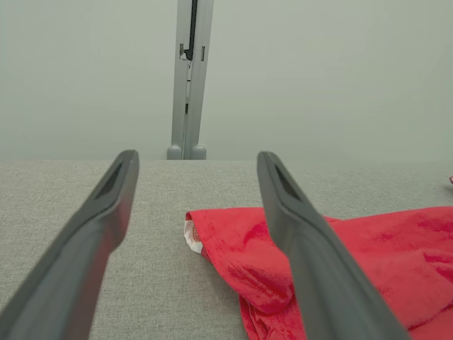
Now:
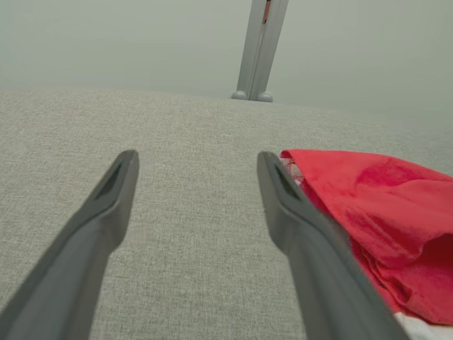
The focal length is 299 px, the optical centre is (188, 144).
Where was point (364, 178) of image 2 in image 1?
[255, 233]
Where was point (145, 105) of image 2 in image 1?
[66, 178]
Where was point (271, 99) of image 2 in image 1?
[203, 151]
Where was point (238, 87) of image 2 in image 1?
[173, 142]
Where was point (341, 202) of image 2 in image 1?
[226, 258]
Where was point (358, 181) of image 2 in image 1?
[248, 236]
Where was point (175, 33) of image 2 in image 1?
[106, 99]
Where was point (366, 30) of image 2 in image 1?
[277, 84]
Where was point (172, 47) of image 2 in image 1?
[104, 112]
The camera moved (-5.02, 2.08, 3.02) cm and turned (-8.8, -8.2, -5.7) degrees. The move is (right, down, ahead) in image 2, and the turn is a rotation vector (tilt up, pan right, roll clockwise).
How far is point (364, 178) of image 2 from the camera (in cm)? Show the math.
Same point in image 1: (255, 233)
Lens distortion: small
Without the rotation = (255, 233) rotated by (8.8, 8.2, 5.7) degrees = (291, 196)
Shift in x = 291 - 364 = -73 px
Pixels from centre = 291 - 188 = 103 px
Depth = (focal length * move right - pixels from centre * move ahead) / shift = (299 * (-5.02) - 103 * 3.02) / (-73) = (-1500.98 - 311.06) / (-73) = -1812.04 / (-73) = 24.8 cm
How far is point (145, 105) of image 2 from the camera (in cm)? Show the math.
Same point in image 1: (66, 178)
Lens distortion: small
Without the rotation = (66, 178) rotated by (8.8, 8.2, 5.7) degrees = (113, 122)
Shift in x = 113 - 145 = -32 px
Pixels from centre = 113 - 188 = -75 px
Depth = (focal length * move right - pixels from centre * move ahead) / shift = (299 * (-5.02) - (-75) * 3.02) / (-32) = (-1500.98 - (-226.5)) / (-32) = -1274.48 / (-32) = 39.8 cm
